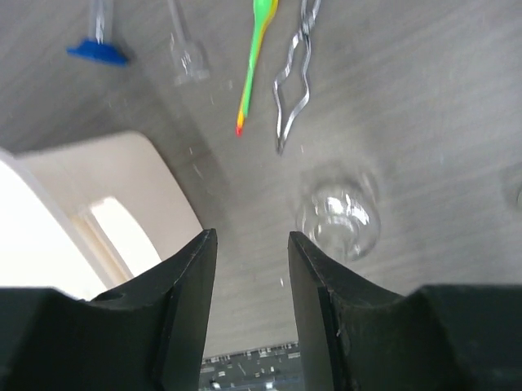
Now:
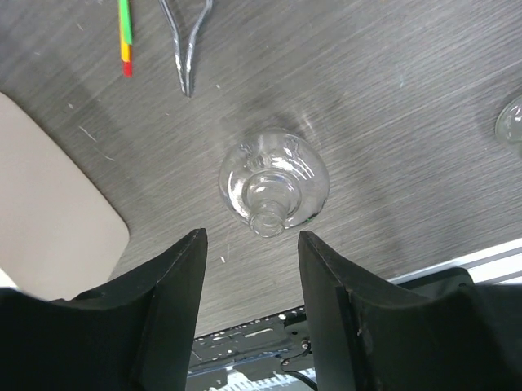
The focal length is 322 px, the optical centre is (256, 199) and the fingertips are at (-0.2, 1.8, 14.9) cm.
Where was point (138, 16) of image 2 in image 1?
[255, 98]
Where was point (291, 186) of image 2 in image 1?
[353, 228]
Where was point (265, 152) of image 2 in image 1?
[332, 201]
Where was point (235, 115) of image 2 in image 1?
[312, 171]
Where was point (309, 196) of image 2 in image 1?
[365, 237]
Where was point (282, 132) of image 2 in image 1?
[346, 187]
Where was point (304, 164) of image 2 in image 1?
[362, 212]
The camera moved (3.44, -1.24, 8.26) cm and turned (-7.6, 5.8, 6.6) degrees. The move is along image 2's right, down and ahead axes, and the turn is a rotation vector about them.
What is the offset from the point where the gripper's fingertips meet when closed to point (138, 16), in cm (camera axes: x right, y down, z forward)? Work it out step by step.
Same point in image 1: (255, 98)
Lens distortion: small
With the camera's turn undone = (255, 98) rotated by (7.6, -5.8, -6.6) degrees = (206, 51)
Parallax in x = 206 - 138 = 68 px
Pixels from centre = 206 - 256 = -50 px
Depth = (focal length * move right - pixels from centre * move ahead) / parallax = (322 * 3.44 - (-50) * 8.26) / 68 = (1107.68 - (-413)) / 68 = 1520.68 / 68 = 22.4 cm
Right of the camera ~ -8.4 cm
Down from the camera ~ -12.9 cm
From the fingertips = (right, down, depth) - fingertips = (-8.4, -12.9, 22.4) - (-0.2, 1.8, 14.9) = (-8.2, -14.7, 7.5) cm
If I closed now, would that point be between the fingertips? no
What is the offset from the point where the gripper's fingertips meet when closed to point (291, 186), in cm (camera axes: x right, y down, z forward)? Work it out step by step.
Same point in image 1: (353, 228)
Lens distortion: small
With the camera's turn undone = (353, 228) rotated by (7.6, -5.8, -6.6) degrees = (319, 176)
Parallax in x = 319 - 291 = 28 px
Pixels from centre = 319 - 256 = 63 px
Depth = (focal length * move right - pixels from centre * move ahead) / parallax = (322 * 3.44 - 63 * 8.26) / 28 = (1107.68 - 520.38) / 28 = 587.3 / 28 = 21.0 cm
Right of the camera = (x - centre x) * depth / focal length = (291 - 256) * 21.0 / 322 = 2.3 cm
Down from the camera = (y - centre y) * depth / focal length = (186 - 199) * 21.0 / 322 = -0.8 cm
From the fingertips = (right, down, depth) - fingertips = (2.3, -0.8, 21.0) - (-0.2, 1.8, 14.9) = (2.5, -2.6, 6.1) cm
If I closed now, would that point be between the fingertips? no
